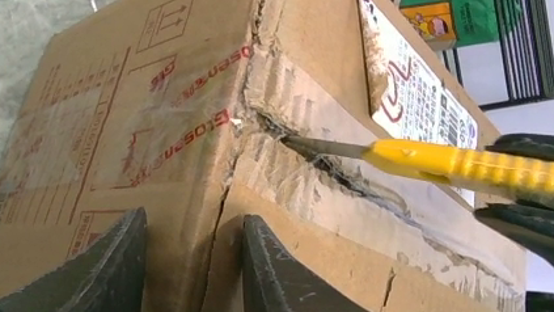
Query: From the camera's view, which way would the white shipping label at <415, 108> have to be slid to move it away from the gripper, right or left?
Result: Right
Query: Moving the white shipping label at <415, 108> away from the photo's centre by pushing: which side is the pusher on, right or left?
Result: Left
